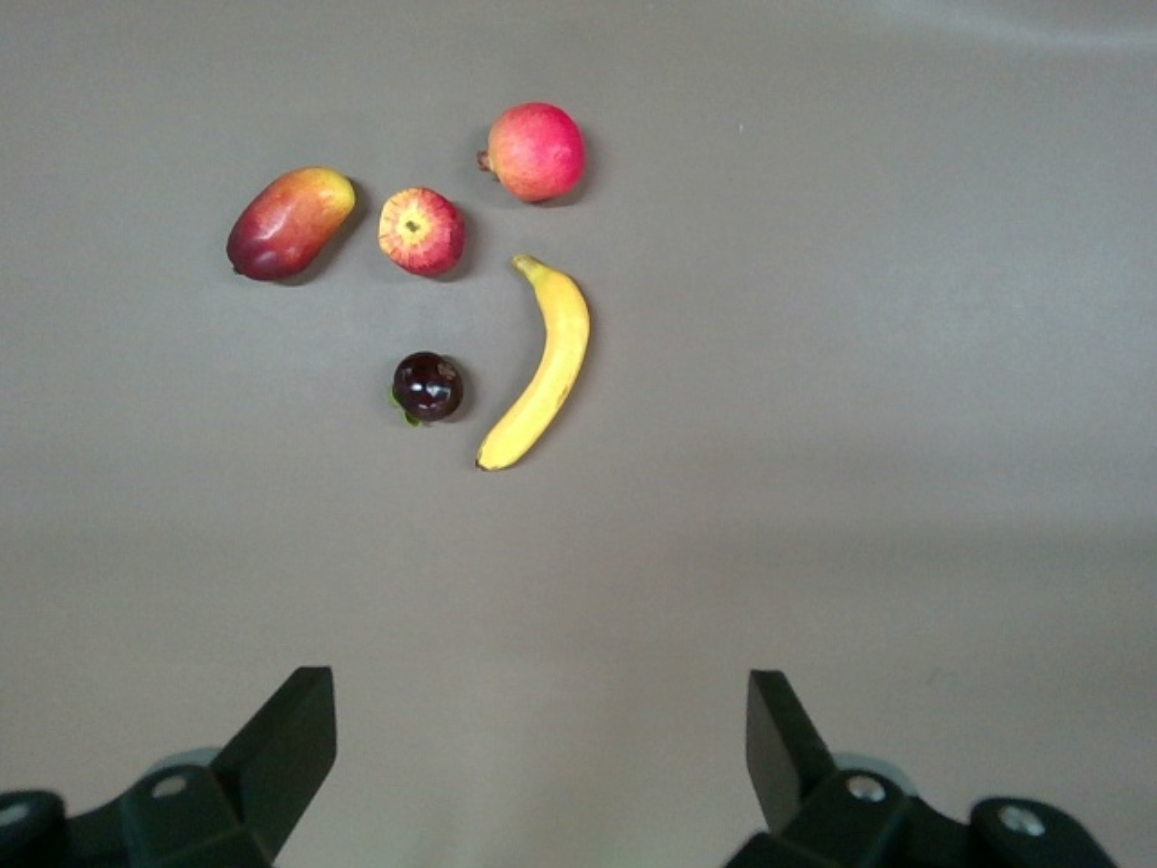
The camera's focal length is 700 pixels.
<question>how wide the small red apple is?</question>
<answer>6.9 cm</answer>
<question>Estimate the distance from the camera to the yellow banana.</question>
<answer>60.0 cm</answer>
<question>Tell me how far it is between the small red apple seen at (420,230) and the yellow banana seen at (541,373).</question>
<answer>15.1 cm</answer>
